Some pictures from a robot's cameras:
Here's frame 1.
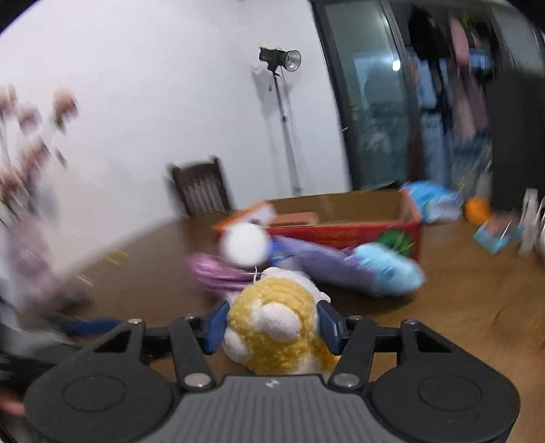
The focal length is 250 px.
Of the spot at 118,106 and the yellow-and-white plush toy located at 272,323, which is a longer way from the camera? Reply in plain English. Farther: the spot at 118,106
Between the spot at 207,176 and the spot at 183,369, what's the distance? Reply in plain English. Just about 130.6cm.
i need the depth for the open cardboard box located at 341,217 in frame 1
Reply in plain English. That's 55.6cm.
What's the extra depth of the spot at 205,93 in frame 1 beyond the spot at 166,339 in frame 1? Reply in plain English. That's about 117.4cm.
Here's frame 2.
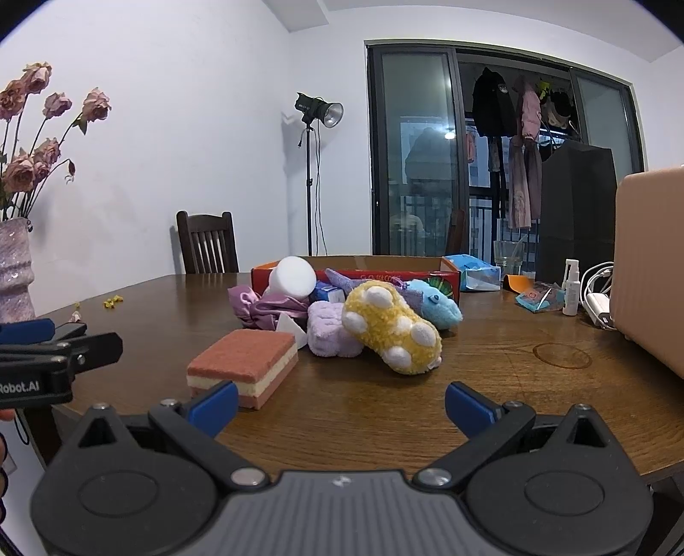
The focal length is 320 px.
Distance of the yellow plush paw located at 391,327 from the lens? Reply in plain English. Approximately 27.7cm.
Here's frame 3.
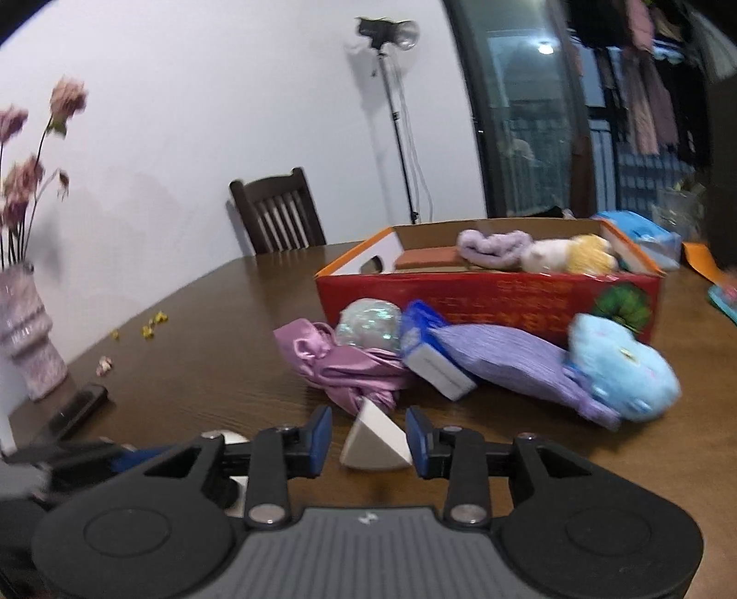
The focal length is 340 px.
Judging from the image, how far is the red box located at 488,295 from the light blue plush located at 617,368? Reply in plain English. About 13.0cm.
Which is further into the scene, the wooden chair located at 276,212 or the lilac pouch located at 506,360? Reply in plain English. The wooden chair is further away.
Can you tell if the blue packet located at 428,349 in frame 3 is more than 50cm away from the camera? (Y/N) N
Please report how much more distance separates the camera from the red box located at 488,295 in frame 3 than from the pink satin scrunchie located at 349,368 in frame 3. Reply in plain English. Approximately 4.0cm.
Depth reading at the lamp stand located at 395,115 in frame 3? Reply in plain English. 151.2cm from the camera.
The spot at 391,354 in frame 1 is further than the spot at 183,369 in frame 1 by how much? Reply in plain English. 13.6cm.
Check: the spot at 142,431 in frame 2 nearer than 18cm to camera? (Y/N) Y
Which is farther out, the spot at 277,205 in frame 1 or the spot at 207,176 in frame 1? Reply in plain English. That's the spot at 207,176 in frame 1.
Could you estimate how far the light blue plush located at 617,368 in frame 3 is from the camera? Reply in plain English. About 16.0cm from the camera.
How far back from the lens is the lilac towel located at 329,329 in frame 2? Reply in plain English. It's 32.1cm away.
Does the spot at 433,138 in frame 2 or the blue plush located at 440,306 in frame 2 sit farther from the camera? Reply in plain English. The spot at 433,138 in frame 2 is further away.
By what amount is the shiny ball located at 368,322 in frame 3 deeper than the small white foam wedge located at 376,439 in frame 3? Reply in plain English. It's 8.7cm farther away.
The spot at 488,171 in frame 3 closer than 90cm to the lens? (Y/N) N
